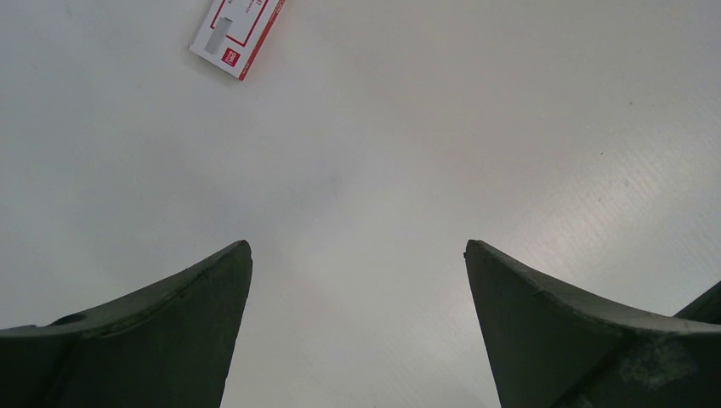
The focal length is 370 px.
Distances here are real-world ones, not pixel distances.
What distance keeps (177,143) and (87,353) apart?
0.23 metres

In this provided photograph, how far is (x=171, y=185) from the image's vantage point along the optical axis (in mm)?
269

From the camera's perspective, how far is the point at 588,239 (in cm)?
25.5

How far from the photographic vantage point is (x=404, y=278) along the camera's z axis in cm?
26.5

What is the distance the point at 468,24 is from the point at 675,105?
14.9 cm

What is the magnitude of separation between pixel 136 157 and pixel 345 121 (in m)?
0.16

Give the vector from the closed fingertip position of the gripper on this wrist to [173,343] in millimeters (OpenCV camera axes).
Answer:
(-43, 16, -62)

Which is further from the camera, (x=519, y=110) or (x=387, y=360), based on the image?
(x=387, y=360)

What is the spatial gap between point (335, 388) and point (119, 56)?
291mm

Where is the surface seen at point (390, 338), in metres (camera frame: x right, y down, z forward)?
(0.020, 0.097, 0.270)

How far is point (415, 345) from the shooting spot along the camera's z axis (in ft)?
0.88

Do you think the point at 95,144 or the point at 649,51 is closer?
the point at 649,51

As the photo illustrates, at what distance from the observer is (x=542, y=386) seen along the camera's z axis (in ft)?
0.29

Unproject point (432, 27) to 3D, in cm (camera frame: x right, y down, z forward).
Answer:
(4.7, -12.3, 24.9)

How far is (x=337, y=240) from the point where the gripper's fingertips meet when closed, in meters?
0.12

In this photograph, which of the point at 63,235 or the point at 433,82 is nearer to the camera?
the point at 433,82

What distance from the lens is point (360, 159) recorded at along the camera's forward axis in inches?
10.22

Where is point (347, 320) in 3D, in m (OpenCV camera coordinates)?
(-0.012, 0.084, 0.271)

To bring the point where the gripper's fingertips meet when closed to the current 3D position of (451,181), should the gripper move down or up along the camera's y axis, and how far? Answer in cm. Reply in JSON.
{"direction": "up", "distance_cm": 3.5}

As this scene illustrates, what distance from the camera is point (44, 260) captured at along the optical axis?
280 mm

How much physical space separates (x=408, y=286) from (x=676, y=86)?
8.90 inches

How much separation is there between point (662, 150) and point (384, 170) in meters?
0.19

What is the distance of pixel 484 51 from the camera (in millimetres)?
248

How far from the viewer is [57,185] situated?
27.4 centimetres

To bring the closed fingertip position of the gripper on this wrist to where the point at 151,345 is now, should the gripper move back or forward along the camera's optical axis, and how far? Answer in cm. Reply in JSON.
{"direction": "back", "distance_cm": 7.1}
